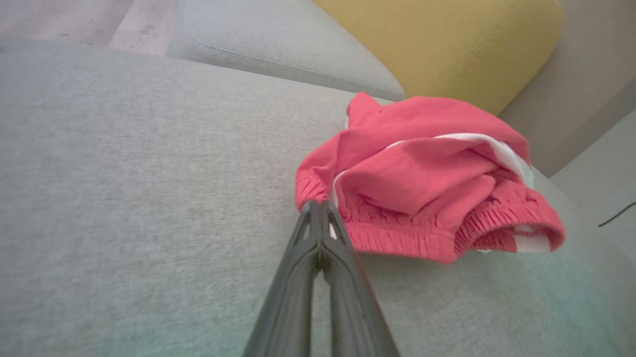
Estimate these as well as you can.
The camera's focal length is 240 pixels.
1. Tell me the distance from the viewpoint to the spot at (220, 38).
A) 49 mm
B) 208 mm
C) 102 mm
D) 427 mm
D) 427 mm
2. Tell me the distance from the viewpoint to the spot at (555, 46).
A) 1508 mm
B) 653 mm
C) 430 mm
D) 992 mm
B) 653 mm
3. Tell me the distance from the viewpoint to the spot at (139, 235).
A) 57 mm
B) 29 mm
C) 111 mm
C) 111 mm
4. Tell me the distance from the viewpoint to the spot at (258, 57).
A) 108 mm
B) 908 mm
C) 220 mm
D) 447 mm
D) 447 mm
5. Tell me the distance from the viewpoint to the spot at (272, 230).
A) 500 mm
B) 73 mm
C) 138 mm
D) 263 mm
C) 138 mm
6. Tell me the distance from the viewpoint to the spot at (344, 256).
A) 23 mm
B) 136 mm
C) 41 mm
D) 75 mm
D) 75 mm
